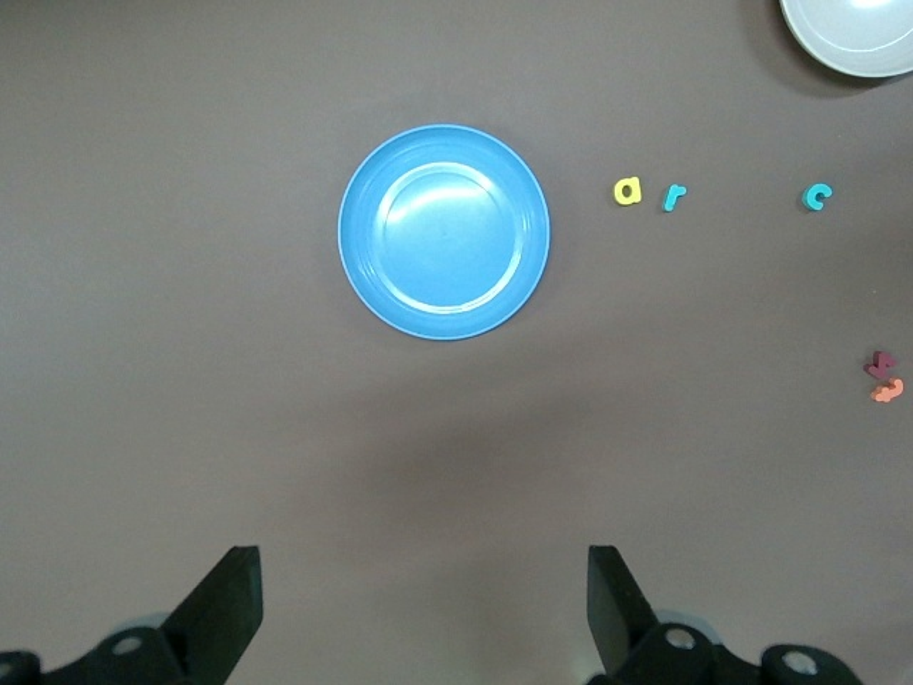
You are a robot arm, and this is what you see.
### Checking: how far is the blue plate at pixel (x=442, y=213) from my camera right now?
About 52.7 cm.

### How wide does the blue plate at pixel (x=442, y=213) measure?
About 19.6 cm.

